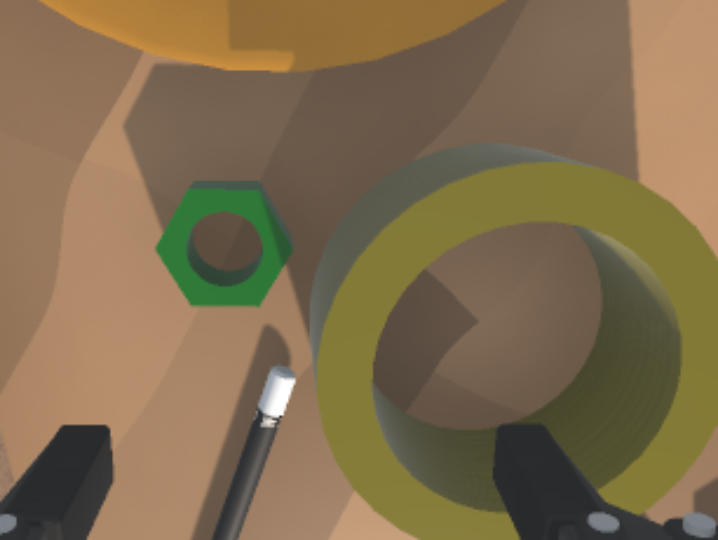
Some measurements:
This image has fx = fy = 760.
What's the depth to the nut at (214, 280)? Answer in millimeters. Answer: It's roughly 208 mm from the lens.
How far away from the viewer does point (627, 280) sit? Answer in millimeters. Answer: Roughly 209 mm from the viewpoint.
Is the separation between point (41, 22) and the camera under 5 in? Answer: no
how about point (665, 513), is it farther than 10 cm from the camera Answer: yes
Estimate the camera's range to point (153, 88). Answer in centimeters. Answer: Somewhere near 20.6 cm.
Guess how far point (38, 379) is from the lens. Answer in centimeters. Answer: About 22.3 cm from the camera.
